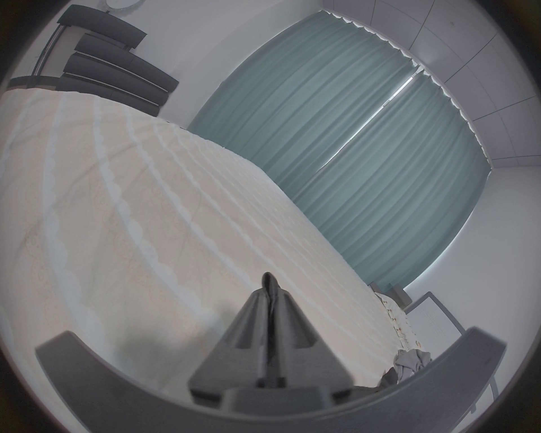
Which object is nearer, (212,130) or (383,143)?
(383,143)

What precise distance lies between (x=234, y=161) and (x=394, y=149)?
1.51 m

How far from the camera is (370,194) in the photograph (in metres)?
1.22

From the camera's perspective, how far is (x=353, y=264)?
4.488 ft

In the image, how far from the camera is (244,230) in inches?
10.69

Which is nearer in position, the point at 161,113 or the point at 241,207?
the point at 241,207

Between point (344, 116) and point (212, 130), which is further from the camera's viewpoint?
point (212, 130)

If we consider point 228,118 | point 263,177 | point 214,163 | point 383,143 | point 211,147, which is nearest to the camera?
point 214,163

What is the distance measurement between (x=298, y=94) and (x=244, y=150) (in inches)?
32.35

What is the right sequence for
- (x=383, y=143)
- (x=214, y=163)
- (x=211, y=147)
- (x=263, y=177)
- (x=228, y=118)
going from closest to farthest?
(x=214, y=163) < (x=211, y=147) < (x=263, y=177) < (x=383, y=143) < (x=228, y=118)

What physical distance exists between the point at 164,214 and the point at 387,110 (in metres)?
1.90

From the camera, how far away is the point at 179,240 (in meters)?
0.15

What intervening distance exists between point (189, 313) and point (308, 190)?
1382 mm

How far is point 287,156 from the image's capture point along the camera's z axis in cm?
137.2

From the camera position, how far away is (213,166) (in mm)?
386

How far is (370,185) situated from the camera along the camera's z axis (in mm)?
1209

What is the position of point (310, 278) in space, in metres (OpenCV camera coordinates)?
(0.099, 0.149, 0.330)

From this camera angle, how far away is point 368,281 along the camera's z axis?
1.36 metres

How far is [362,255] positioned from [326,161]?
100.9cm

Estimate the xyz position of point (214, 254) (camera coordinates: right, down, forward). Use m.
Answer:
(-0.069, 0.047, 0.174)

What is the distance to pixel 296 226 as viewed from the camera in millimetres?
604

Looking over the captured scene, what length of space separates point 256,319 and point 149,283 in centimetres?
9.6

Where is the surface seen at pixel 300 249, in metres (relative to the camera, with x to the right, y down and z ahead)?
(0.093, 0.097, 0.429)
